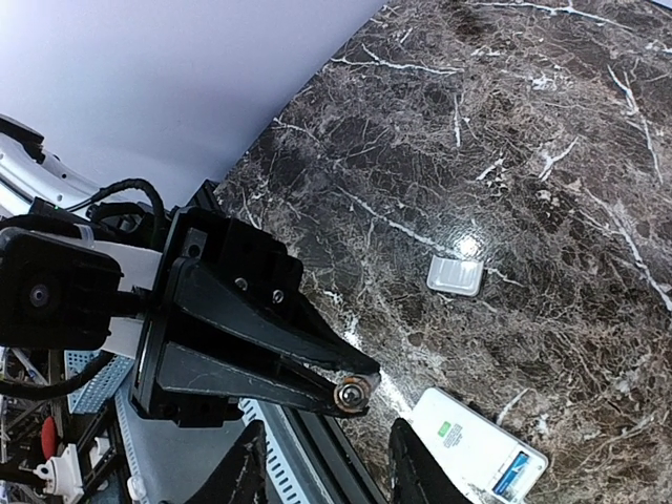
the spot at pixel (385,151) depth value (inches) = 18.3
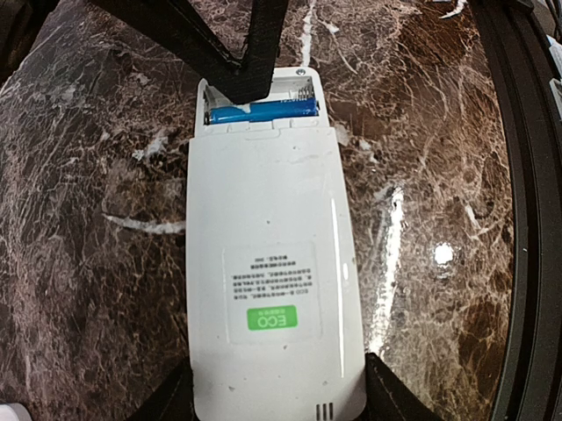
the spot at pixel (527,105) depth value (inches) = 5.1
